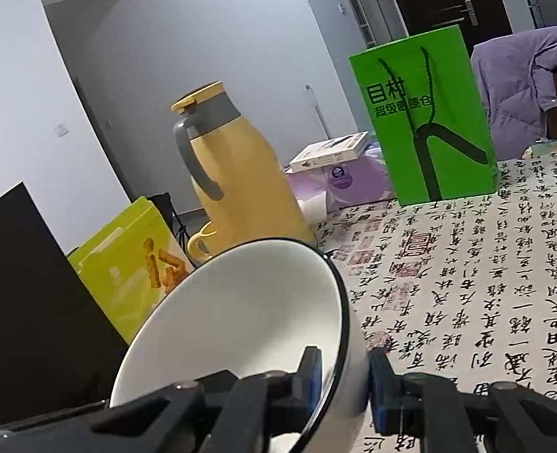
The spot at (92, 261) or the spot at (227, 315): which one is nearer the camera?
The spot at (227, 315).
Determine whether the spot at (329, 85) is positioned at a distance of less than 150 centimetres from the camera. (Y/N)
N.
Measured from the camera, is the spot at (555, 211) farther than the spot at (358, 226)? (Y/N)
N.
Please report the distance between the lens and the spot at (235, 11). In cm, please. Roughly is fine. Spell it out.
Two hundred ninety-two centimetres.
How much distance separates the camera from the spot at (140, 251)? In cm, please. Roughly is fine. Spell it out.
Sixty-seven centimetres.
I need the actual distance from the spot at (329, 85) to the spot at (235, 11), not the on-screen one. In cm, please. Roughly is fine. Spell it out.
Ninety-eight centimetres.
